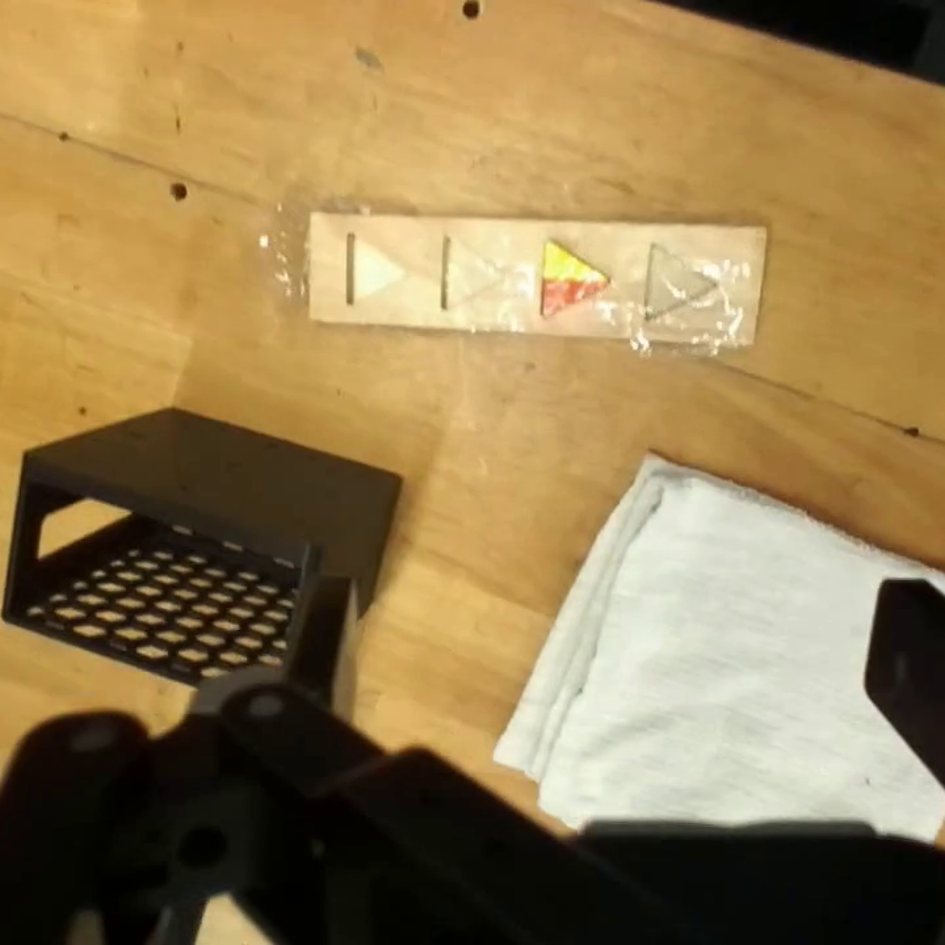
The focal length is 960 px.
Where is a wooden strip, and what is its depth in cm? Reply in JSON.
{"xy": [457, 273], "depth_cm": 46.6}
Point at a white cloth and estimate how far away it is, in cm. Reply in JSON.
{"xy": [696, 717], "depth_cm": 50.6}
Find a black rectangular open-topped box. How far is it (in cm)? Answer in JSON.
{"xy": [200, 592], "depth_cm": 48.5}
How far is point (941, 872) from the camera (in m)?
0.090
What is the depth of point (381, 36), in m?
0.462
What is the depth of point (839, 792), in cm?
50.0
